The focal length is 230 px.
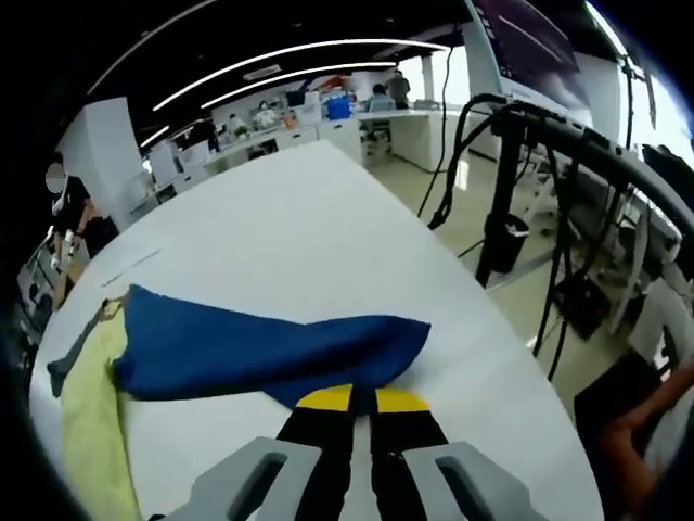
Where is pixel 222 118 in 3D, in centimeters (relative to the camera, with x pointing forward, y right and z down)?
(378.4, -322.0, -378.4)

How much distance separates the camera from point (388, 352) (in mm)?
118

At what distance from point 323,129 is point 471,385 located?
2.306 metres

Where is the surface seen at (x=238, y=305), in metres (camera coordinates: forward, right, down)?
(0.197, -0.114, 0.026)

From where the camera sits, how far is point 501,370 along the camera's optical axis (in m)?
0.119

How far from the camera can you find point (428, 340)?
0.147m

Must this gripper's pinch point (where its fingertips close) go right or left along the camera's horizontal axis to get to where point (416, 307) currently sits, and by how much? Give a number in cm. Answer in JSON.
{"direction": "right", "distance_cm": 3.3}

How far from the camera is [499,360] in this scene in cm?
12.5

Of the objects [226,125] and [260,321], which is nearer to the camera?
[260,321]

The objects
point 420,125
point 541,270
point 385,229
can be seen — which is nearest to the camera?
point 385,229

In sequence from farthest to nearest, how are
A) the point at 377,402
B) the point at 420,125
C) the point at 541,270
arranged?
the point at 420,125 > the point at 541,270 > the point at 377,402

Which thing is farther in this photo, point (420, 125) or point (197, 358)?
point (420, 125)

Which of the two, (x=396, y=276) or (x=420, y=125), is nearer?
(x=396, y=276)

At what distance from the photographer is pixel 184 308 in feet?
0.635

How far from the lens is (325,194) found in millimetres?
351

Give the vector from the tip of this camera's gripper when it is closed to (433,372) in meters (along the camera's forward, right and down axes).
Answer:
(0.001, 0.035, 0.003)

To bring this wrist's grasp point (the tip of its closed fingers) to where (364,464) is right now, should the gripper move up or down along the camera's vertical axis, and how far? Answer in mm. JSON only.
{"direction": "down", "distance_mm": 34}

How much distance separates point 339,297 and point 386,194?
20.1cm

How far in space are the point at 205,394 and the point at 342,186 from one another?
13.97 inches

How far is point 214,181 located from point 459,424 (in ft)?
3.044

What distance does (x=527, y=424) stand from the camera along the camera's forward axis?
84mm

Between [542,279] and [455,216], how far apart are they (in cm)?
91.7

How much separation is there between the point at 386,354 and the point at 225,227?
34.7cm

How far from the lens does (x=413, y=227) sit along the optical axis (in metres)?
0.249

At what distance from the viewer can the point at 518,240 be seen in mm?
994

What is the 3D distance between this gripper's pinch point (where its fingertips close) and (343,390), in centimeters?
3.7

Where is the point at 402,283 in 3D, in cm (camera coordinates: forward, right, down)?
(18.9, 3.7, 0.5)
